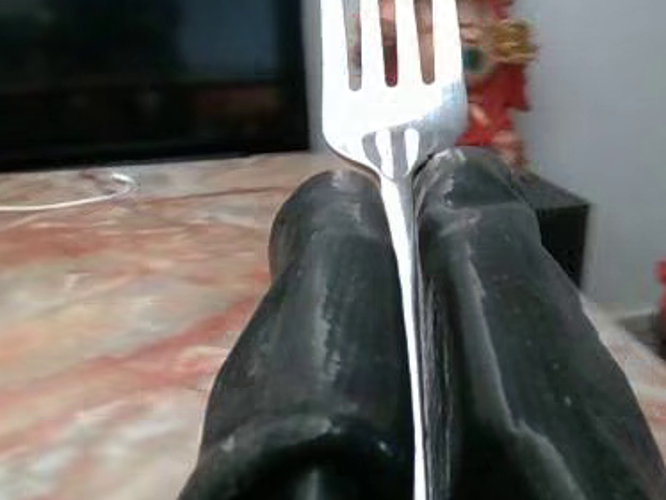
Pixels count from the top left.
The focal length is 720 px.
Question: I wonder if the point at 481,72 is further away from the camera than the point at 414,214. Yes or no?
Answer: yes

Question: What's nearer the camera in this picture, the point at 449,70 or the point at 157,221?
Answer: point at 449,70

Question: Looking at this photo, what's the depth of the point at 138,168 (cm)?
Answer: 87.6

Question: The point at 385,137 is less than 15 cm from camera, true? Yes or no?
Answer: yes

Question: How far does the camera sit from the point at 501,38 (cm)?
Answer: 127.5

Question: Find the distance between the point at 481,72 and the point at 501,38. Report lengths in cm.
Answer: 6.7

